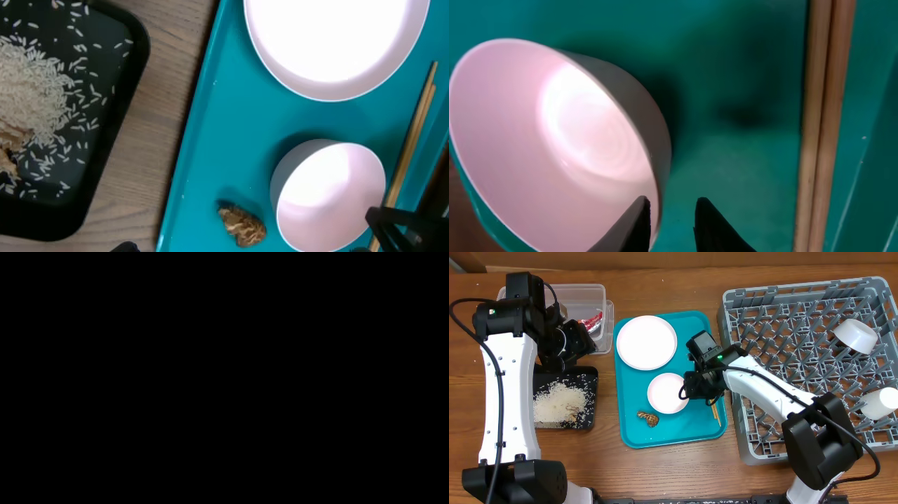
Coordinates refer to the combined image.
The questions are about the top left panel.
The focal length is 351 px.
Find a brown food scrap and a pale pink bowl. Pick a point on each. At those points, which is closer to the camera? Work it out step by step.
Brown food scrap: pixel (243, 224), depth ≈ 33.8 cm
Pale pink bowl: pixel (327, 195), depth ≈ 38.5 cm
Comparison: 33.8 < 38.5
Closer: brown food scrap
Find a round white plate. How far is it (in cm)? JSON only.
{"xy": [337, 12], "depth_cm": 32.1}
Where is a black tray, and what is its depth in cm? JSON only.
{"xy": [121, 70], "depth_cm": 28.0}
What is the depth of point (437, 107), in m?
0.404
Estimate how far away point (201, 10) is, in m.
0.287
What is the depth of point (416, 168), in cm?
42.4
